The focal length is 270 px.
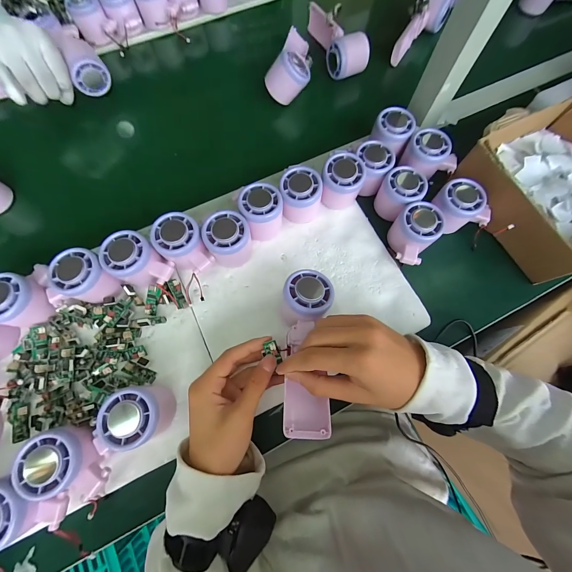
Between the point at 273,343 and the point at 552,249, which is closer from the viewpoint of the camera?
the point at 273,343

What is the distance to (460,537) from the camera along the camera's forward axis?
0.21 metres

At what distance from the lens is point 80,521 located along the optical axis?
0.27 m

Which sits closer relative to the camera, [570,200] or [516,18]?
[570,200]

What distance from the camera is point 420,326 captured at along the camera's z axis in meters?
0.34

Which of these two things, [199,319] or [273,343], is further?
[199,319]

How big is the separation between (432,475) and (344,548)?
0.684 feet

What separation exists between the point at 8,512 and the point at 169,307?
0.728ft

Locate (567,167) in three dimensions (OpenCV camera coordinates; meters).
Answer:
(0.392, -0.165, 0.372)

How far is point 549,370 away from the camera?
35.5 centimetres

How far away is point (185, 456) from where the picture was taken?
9.63 inches

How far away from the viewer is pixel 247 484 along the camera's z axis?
24.5 cm

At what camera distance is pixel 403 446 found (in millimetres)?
406

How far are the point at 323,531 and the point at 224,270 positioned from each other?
0.32 meters

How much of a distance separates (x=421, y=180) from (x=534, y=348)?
0.27 metres

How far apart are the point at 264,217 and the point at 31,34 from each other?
40.7cm

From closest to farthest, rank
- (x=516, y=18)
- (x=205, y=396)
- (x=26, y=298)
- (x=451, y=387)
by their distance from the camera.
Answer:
(x=451, y=387)
(x=205, y=396)
(x=26, y=298)
(x=516, y=18)

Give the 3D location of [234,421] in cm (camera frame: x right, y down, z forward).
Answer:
(-4.7, 12.4, 24.4)

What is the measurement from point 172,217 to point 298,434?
272 millimetres

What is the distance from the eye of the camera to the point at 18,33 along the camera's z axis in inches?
13.90

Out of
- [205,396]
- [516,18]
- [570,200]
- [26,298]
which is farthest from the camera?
[516,18]

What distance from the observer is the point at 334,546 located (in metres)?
0.27

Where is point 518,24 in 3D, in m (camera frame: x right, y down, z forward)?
(0.477, -0.536, 0.548)
